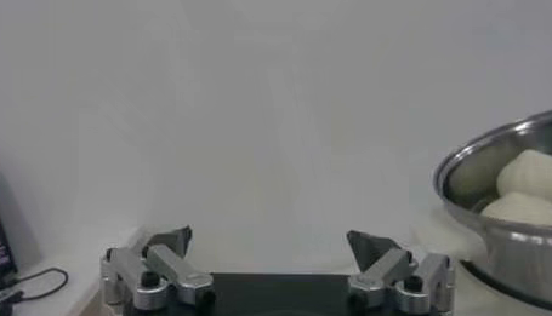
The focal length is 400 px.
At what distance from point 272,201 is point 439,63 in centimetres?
37.6

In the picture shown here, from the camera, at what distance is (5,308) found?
0.553 meters

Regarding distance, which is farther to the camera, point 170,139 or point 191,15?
point 170,139

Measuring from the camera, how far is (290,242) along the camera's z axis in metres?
0.762

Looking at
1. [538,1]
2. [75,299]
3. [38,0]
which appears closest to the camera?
[75,299]

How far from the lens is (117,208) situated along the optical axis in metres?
0.768

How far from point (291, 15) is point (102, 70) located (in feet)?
1.176

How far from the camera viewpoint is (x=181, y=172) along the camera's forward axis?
0.745 metres

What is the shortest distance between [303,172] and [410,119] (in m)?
0.207

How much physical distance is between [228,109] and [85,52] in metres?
0.285

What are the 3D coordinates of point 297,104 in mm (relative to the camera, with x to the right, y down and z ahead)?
(37, -94, 704)

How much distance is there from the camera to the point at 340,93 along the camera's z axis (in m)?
0.695

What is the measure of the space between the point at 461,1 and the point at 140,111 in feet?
1.908

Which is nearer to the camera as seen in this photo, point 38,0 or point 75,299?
point 75,299

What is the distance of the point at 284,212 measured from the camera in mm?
750

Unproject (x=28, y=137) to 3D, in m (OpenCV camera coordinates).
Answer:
(-0.482, -0.040, 0.746)

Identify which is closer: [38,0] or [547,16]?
[547,16]

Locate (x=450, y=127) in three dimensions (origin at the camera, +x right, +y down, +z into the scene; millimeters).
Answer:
(298, -53, 696)

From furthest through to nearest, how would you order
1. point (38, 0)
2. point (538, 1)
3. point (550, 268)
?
point (38, 0) > point (538, 1) > point (550, 268)

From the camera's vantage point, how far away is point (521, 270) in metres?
0.332

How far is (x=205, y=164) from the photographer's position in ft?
2.425

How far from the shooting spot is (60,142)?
29.33 inches

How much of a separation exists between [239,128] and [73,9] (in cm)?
37.2
